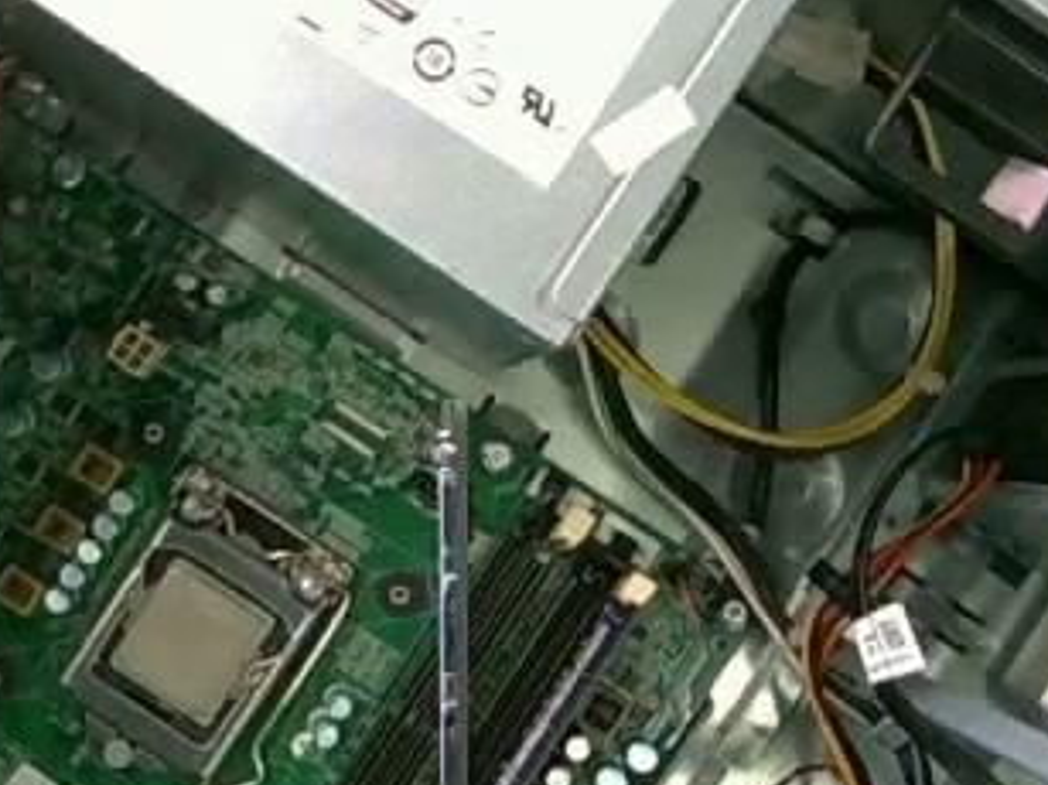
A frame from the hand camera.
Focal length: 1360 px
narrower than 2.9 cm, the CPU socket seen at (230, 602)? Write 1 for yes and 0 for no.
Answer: 0
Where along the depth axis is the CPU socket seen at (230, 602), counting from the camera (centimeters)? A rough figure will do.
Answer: 34 cm.
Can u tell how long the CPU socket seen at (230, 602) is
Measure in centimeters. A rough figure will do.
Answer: 7 cm.
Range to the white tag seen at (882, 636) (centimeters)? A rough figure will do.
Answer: 27 cm.
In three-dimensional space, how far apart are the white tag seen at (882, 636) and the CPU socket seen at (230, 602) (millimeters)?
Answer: 154 mm.
